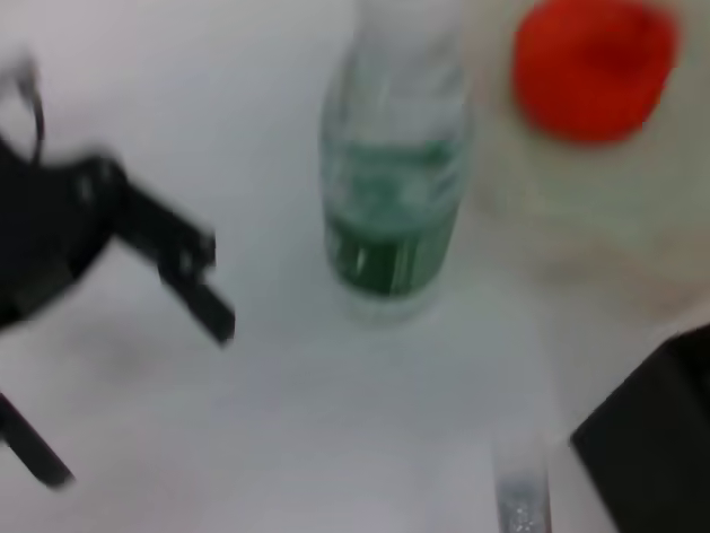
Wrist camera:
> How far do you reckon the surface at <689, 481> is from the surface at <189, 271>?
17.9 cm
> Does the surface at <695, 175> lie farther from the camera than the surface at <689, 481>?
Yes
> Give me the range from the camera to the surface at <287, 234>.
37.2 cm
